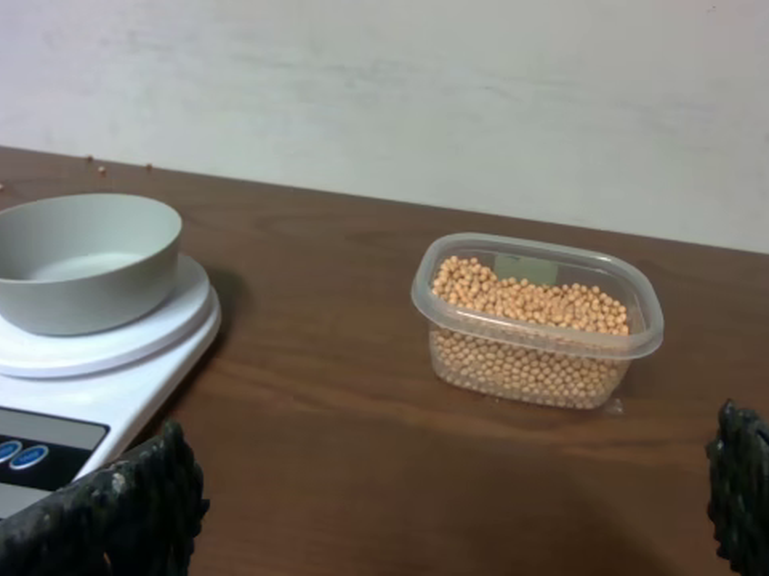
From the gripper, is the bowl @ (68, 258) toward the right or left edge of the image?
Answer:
Left
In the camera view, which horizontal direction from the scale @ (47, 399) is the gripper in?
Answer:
Right
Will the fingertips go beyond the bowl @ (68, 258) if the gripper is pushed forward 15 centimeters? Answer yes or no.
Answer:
No
